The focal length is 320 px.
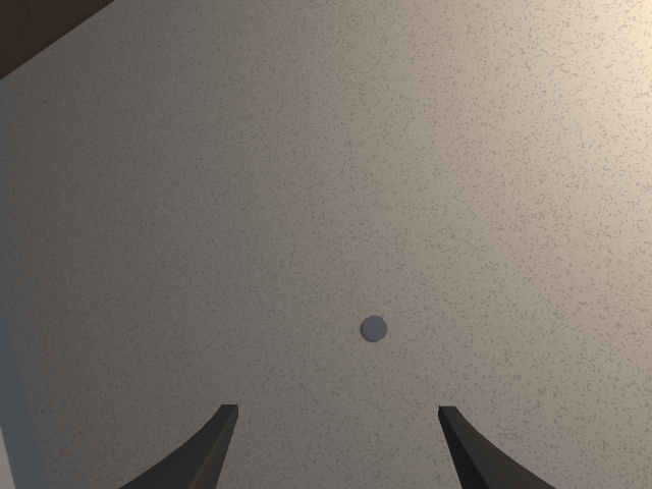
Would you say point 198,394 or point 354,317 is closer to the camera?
point 354,317

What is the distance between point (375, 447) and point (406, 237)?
0.20 m

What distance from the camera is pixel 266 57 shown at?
37.0 cm

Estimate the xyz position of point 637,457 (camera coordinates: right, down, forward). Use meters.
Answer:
(0.255, 0.175, 0.262)

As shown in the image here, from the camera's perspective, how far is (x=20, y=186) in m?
0.43

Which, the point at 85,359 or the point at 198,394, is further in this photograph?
the point at 85,359

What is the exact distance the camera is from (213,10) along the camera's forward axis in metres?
0.39

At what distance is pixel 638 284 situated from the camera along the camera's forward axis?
27.4 cm

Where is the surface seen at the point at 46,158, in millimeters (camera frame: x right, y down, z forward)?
(-369, -114, 422)

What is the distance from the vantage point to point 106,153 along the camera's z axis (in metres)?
0.40

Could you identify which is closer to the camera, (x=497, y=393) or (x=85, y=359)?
(x=497, y=393)

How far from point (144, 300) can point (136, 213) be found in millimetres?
104

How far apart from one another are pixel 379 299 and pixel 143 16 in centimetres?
46.3

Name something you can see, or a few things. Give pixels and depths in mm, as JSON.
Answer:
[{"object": "coin", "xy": [375, 328], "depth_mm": 313}]

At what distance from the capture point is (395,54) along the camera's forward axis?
0.34 m

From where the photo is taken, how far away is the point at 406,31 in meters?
0.34

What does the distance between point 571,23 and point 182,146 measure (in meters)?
0.42

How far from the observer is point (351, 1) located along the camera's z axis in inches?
14.01
